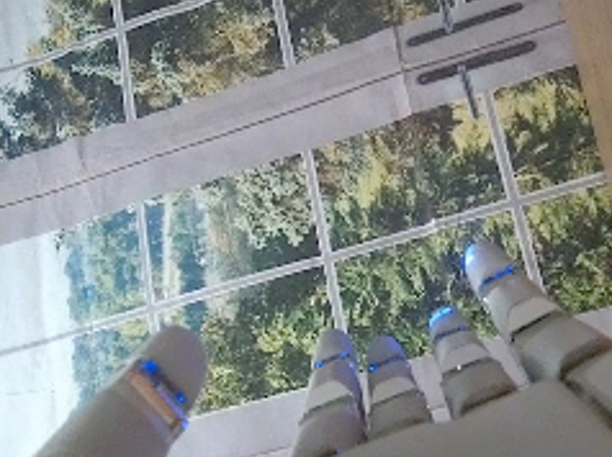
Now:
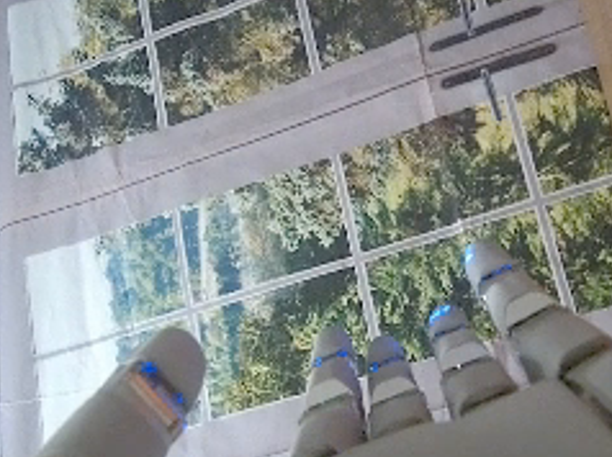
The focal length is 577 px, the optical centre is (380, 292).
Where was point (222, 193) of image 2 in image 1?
[188, 188]
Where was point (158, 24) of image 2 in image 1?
[130, 14]
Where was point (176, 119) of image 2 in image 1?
[144, 111]
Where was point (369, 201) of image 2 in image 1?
[340, 199]
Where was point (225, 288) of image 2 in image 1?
[188, 286]
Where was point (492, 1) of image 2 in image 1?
out of view
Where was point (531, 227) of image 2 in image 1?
[506, 228]
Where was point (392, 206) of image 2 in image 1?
[363, 204]
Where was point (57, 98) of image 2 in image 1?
[23, 88]
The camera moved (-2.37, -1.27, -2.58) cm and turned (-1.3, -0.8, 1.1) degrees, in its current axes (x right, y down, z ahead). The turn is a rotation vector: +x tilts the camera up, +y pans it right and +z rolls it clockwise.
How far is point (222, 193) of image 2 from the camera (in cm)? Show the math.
Match in image 1: (188, 188)
Lens distortion: small, but non-square pixels can throw off triangulation
Depth ≈ 67.6 cm
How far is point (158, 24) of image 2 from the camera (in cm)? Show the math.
Match in image 1: (130, 14)
Lens distortion: small, but non-square pixels can throw off triangulation
Depth ≈ 73.7 cm
